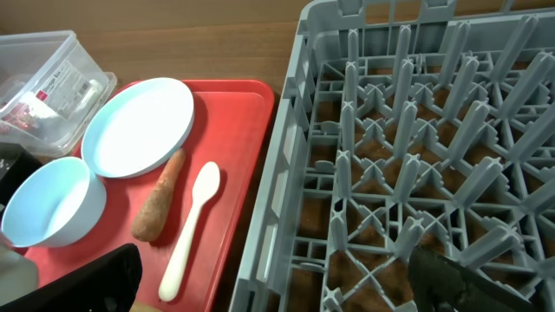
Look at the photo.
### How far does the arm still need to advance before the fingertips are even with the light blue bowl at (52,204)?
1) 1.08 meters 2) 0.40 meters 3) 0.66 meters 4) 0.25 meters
4

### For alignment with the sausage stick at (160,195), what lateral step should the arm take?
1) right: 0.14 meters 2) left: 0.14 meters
2

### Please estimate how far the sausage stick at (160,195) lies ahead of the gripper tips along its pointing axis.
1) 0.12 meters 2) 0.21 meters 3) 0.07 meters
2

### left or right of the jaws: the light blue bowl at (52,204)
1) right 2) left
2

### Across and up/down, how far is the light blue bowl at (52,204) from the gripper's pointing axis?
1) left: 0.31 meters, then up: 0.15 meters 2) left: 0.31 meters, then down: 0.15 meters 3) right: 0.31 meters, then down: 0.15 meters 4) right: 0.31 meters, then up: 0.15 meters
2

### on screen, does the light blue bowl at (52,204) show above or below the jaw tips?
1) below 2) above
2

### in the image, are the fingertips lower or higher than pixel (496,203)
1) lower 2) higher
1

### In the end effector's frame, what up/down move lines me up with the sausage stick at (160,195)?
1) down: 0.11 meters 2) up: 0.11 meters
1

